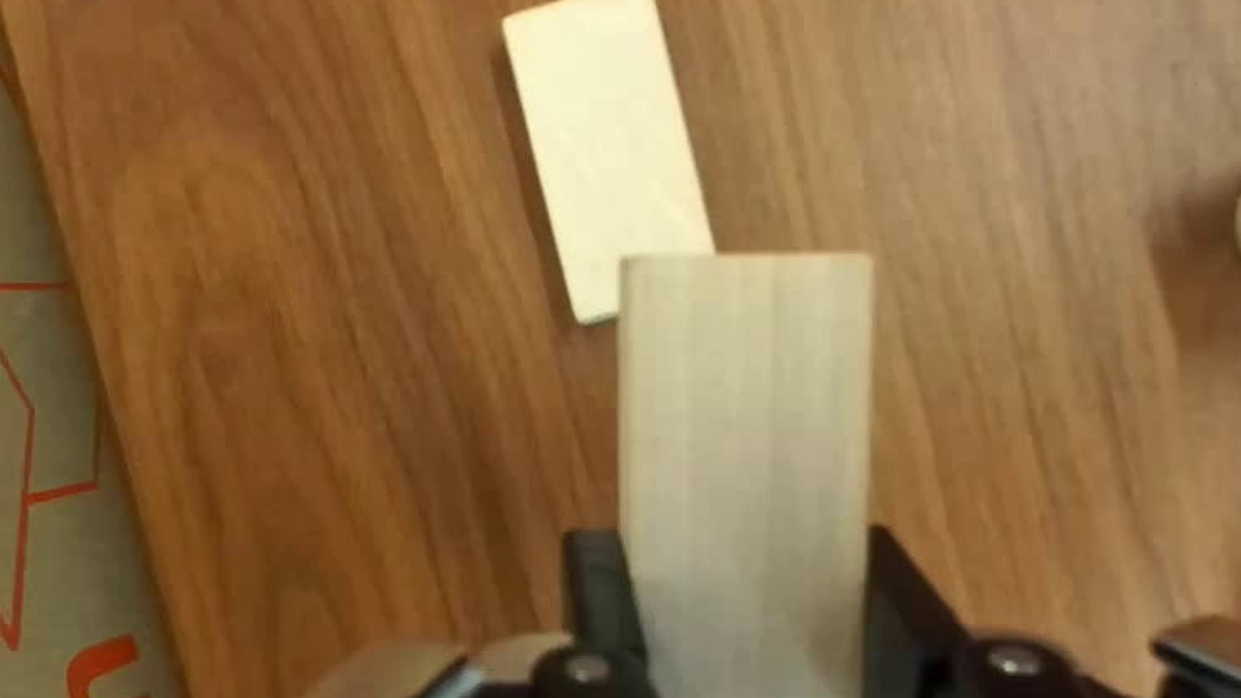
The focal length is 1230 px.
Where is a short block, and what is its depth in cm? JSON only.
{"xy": [607, 140], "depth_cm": 23.9}
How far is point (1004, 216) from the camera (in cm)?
24.3
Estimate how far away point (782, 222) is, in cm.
24.9
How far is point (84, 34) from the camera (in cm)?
26.7
